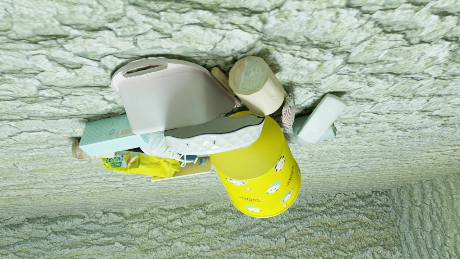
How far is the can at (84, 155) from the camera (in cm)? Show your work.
Edge pixels: (72, 152), (115, 152)
True size ≈ 12.4 cm
Apparent size = 115 - 72 = 43 px
Focal length ≈ 330 px
Depth = focal length * true size / apparent size = 330 * 12.4 / 43 = 95.2 cm
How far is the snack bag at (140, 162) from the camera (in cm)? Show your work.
Edge pixels: (101, 159), (180, 168)
True size ≈ 25.3 cm
Apparent size = sqrt((180 - 101)^2 + (168 - 159)^2) = 80 px
Depth = focal length * true size / apparent size = 330 * 25.3 / 80 = 104.4 cm
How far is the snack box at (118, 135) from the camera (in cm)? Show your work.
Edge pixels: (79, 147), (150, 133)
True size ≈ 17.9 cm
Apparent size = sqrt((150 - 79)^2 + (147 - 133)^2) = 72 px
Depth = focal length * true size / apparent size = 330 * 17.9 / 72 = 82.0 cm
